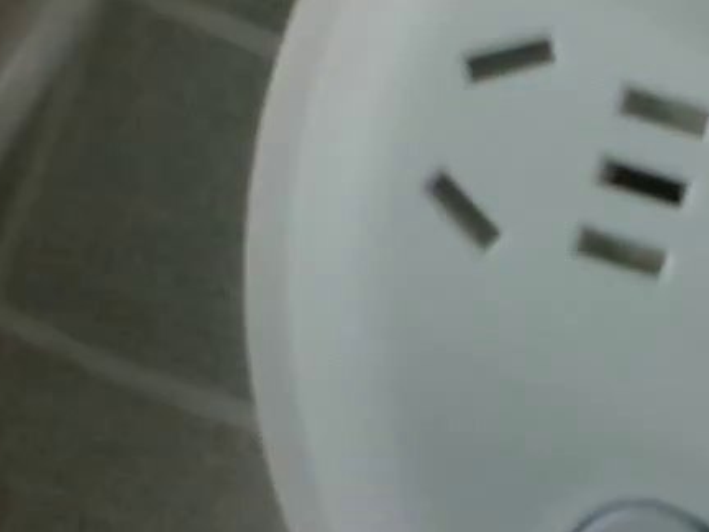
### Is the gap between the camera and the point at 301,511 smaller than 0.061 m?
Nope

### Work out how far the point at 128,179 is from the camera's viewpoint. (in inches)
6.6 in

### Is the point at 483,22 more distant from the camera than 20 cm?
Nope

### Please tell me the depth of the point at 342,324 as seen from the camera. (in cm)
13.2 cm

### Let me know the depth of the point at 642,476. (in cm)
12.4 cm

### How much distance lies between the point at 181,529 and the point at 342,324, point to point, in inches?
1.8 in

